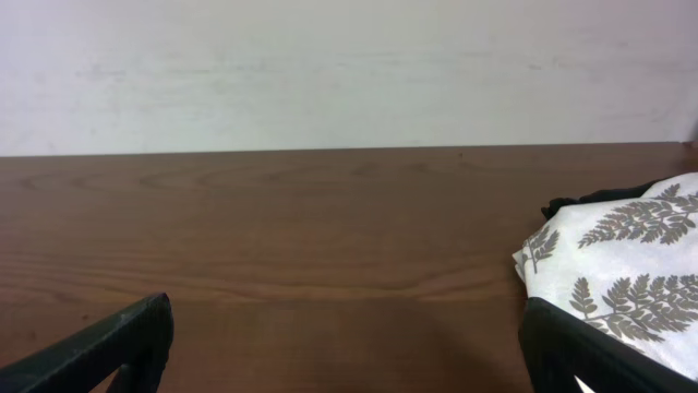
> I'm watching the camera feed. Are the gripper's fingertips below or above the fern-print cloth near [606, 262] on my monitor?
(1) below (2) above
1
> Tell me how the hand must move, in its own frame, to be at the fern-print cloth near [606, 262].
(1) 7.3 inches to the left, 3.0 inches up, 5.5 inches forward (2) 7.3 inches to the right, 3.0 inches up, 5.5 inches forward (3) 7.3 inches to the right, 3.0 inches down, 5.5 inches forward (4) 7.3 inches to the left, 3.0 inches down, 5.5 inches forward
3
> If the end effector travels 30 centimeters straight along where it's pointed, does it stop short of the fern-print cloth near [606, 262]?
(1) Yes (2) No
2
